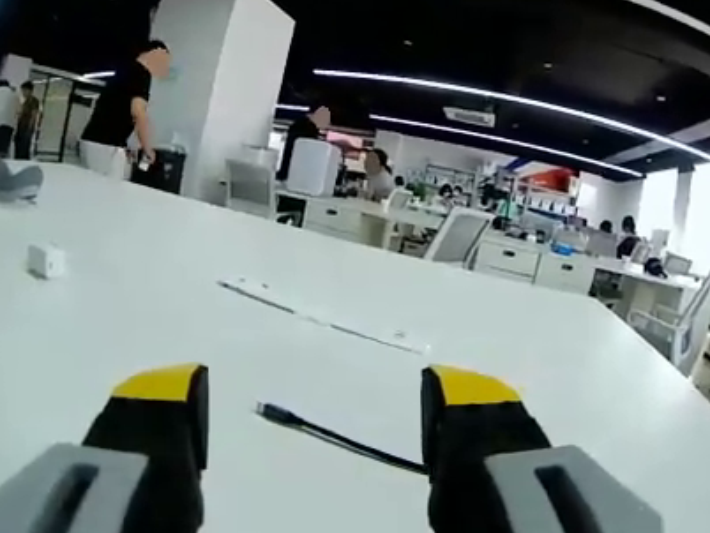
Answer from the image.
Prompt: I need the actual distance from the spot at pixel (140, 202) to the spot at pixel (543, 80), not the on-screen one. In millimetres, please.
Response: Roughly 4465 mm in a straight line.

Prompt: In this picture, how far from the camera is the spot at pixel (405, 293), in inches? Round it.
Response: Roughly 26 in.

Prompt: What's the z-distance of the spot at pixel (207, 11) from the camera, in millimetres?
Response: About 2553 mm from the camera.

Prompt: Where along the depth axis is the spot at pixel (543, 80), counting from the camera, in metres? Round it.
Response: 3.68 m or so.

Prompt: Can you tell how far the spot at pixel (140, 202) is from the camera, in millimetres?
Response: Close to 981 mm.

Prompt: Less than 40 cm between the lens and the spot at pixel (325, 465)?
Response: yes

